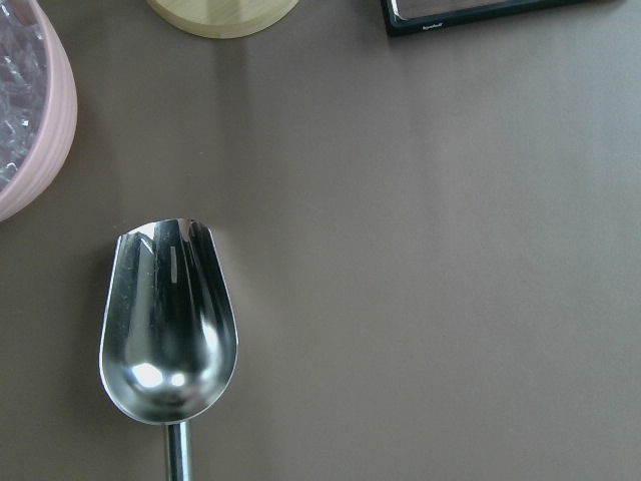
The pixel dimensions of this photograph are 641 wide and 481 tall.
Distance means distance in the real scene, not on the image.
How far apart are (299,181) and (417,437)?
0.221 meters

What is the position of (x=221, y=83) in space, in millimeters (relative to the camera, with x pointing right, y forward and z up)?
(-80, 371, 124)

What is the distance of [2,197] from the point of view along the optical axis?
0.917 ft

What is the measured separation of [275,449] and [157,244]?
183mm

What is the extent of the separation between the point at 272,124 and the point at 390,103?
95 millimetres

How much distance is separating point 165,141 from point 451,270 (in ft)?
0.815

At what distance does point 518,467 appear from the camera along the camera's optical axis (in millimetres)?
362

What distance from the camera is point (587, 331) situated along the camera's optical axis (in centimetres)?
36.6

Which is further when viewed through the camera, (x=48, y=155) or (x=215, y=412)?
(x=215, y=412)

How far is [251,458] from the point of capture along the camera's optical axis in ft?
1.183

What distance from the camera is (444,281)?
1.202 feet

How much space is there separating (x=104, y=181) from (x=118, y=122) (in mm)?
48

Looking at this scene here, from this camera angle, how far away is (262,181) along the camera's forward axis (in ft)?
1.208

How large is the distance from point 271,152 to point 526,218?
0.686 feet

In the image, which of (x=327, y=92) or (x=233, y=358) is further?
(x=327, y=92)

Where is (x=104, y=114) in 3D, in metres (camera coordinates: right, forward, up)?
(-0.173, 0.369, 0.099)

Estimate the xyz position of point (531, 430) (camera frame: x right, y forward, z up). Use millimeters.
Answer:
(164, 363, -150)

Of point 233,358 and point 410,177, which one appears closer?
point 233,358

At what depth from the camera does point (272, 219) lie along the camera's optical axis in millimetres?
367

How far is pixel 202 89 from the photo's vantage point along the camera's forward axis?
1.215 ft

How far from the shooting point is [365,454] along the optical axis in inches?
14.22
